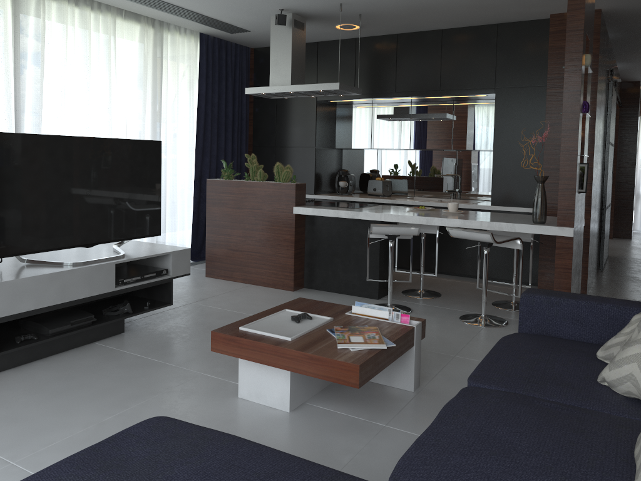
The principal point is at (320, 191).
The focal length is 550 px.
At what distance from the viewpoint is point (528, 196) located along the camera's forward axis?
5.33 m

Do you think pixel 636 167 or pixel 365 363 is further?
pixel 636 167

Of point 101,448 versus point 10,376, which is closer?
point 101,448

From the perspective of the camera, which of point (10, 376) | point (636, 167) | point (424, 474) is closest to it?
point (424, 474)

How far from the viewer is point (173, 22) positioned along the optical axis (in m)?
5.71

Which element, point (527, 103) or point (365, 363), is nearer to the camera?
point (365, 363)

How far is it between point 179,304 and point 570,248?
2.95m

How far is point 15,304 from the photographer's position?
117 inches

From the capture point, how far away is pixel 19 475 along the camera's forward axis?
6.66 feet

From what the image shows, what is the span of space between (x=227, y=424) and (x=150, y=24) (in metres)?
4.38

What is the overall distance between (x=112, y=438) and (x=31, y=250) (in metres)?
1.88

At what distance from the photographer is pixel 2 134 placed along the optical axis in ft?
10.0

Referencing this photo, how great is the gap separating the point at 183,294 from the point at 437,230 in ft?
7.30

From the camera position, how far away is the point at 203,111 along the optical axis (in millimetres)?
6234

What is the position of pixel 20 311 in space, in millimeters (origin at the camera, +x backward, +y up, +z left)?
(-2984, -650, 1620)

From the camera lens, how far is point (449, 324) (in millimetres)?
4048

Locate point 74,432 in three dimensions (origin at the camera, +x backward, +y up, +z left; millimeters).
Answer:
(-2348, -1024, 1043)

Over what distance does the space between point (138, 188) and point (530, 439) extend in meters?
3.02

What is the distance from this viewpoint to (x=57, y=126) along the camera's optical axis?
4788mm

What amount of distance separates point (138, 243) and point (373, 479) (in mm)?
2775

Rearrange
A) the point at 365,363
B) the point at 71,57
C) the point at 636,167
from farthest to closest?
the point at 636,167
the point at 71,57
the point at 365,363

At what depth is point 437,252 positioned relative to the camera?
4670 millimetres

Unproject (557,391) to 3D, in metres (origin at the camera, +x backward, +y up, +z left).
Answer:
(-2.14, -0.78, -0.92)
